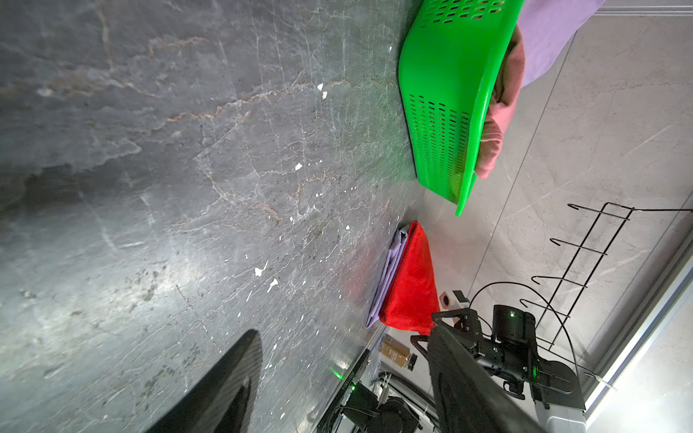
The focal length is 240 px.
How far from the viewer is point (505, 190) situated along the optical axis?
0.573 metres

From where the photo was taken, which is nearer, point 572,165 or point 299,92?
point 299,92

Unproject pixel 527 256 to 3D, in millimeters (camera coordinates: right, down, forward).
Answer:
(434, 111, 578)

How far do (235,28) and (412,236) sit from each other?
18.44 inches

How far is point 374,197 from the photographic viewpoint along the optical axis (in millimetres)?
321

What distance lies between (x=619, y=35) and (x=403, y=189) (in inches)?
18.26

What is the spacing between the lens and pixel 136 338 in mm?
116

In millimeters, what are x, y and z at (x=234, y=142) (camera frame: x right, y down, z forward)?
(-58, -31, 126)

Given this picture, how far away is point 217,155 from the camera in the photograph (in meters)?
0.121

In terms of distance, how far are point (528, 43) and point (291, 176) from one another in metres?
0.368

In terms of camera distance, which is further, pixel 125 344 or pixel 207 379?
pixel 125 344

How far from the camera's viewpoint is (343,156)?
8.75 inches

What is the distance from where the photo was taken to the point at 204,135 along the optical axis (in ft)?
0.369

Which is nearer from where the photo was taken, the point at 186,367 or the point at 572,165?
the point at 186,367

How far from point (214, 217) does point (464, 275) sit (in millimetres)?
688

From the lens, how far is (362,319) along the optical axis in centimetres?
47.1

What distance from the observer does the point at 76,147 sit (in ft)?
0.261

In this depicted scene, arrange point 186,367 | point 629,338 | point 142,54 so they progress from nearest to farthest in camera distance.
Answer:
point 142,54, point 186,367, point 629,338

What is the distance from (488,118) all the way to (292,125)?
18.4cm

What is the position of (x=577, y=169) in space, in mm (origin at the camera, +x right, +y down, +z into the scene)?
(479, -72, 500)

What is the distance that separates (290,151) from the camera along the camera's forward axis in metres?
0.162

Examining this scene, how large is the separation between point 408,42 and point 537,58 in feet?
0.825

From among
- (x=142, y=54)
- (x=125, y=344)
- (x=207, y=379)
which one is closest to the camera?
(x=207, y=379)
